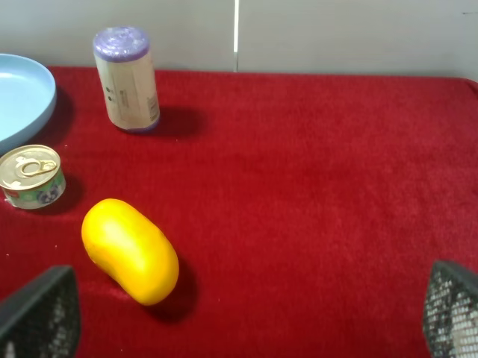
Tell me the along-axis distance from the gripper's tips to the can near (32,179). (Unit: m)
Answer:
Around 0.331 meters.
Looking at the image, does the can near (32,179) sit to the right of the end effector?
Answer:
No.
